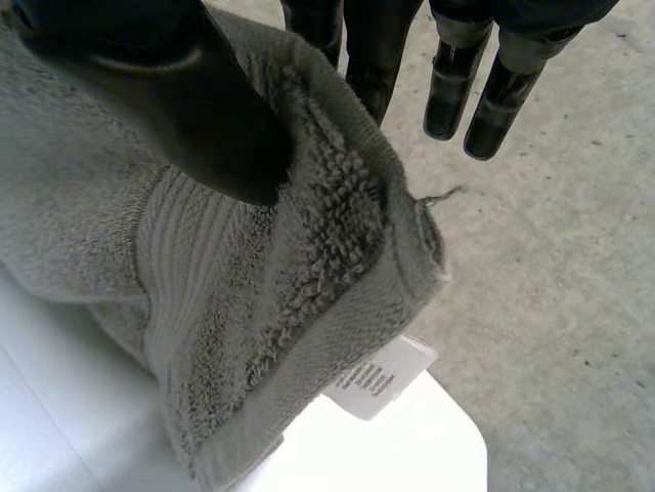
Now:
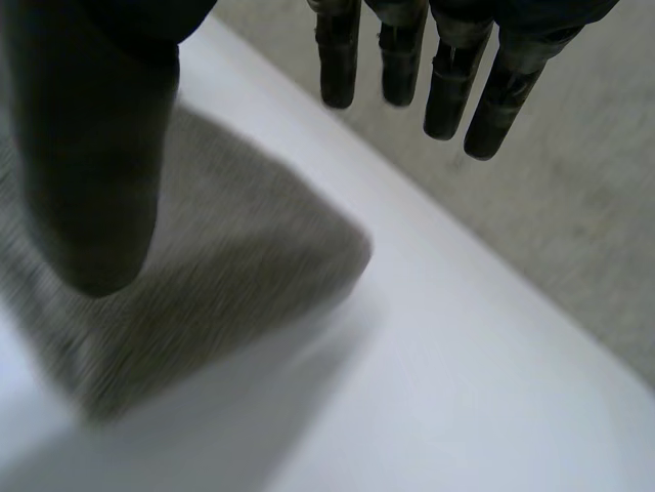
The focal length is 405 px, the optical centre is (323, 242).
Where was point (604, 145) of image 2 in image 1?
[453, 226]
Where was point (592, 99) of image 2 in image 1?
[445, 189]
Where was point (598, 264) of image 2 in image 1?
[447, 324]
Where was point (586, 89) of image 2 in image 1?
[442, 180]
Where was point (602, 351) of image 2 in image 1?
[447, 398]
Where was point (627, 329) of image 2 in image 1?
[468, 380]
